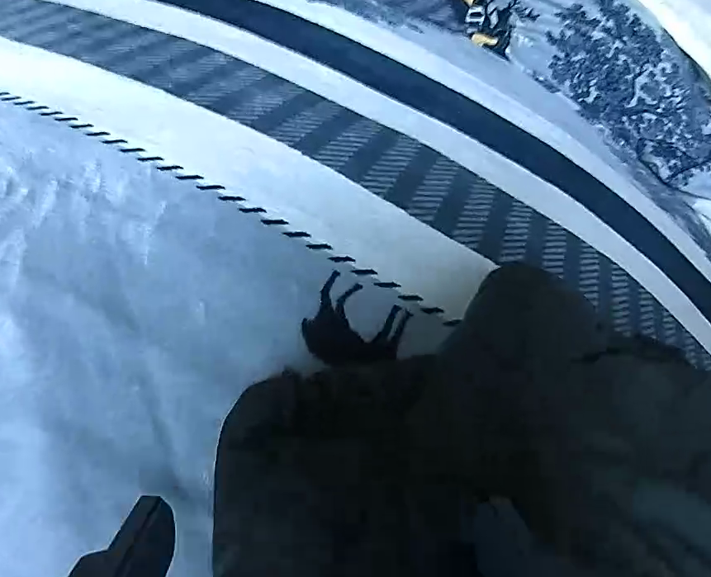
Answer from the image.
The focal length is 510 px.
* **closer to viewer the rumpled duvet @ (609, 35) vs the surface at (555, 150):** surface at (555, 150)
* **camera range to the black garment @ (567, 399) (centimeters):** 16.0
* **farther from camera (the surface at (120, 461) vs the surface at (506, 63)):** surface at (506, 63)
* **spatial distance the rumpled duvet @ (609, 35) to the black garment @ (567, 399) (centimeters):** 67.6
* **the surface at (122, 58) depth (from camera) (centimeters):** 32.7
